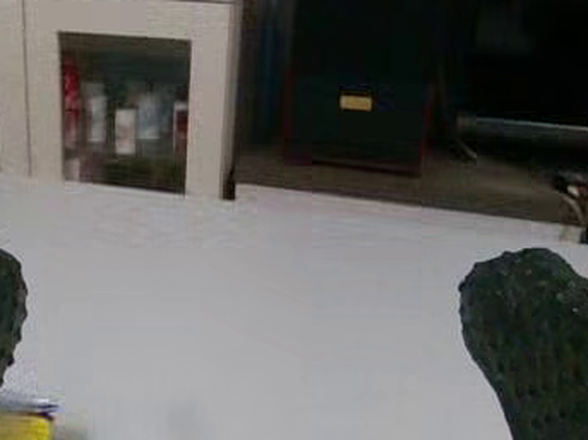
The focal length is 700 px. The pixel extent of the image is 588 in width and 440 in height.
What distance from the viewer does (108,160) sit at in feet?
3.897

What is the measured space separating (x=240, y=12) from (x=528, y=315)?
1.081 metres

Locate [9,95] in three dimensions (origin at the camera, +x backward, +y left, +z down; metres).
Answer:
(-1.107, 0.474, -0.209)

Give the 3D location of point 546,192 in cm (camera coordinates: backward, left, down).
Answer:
(-109.7, -37.5, -4.1)

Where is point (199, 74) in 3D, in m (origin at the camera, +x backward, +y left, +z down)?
(-1.070, 0.147, -0.226)

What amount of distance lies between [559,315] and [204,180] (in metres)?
1.057

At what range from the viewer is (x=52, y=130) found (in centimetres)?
112.1

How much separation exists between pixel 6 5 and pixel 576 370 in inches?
45.22

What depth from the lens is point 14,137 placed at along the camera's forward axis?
113.0 cm

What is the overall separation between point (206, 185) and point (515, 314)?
105.0 centimetres

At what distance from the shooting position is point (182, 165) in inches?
45.88

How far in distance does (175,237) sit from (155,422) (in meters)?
0.242

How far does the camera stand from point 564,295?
0.289 feet

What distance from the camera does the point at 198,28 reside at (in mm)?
1046

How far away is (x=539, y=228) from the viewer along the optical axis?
107.3 cm

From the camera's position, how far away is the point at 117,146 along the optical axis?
116.8cm

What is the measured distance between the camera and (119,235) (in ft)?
1.819

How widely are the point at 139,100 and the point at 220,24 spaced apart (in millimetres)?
223
